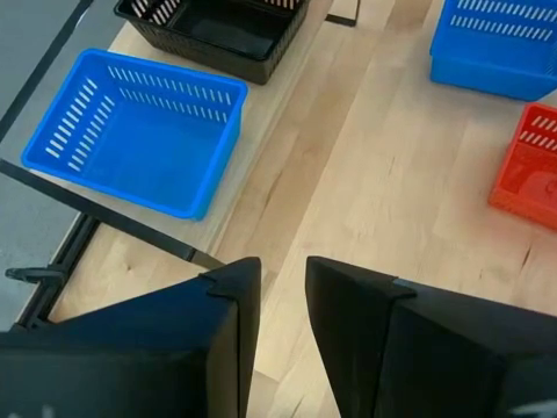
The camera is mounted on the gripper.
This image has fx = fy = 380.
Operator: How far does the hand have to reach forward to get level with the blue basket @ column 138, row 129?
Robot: 24.5 cm
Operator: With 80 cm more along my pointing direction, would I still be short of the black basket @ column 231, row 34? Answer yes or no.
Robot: no
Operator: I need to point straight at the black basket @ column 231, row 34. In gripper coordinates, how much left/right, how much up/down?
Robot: left by 3.0 cm, up by 9.7 cm
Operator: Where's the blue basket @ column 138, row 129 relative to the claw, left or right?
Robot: left
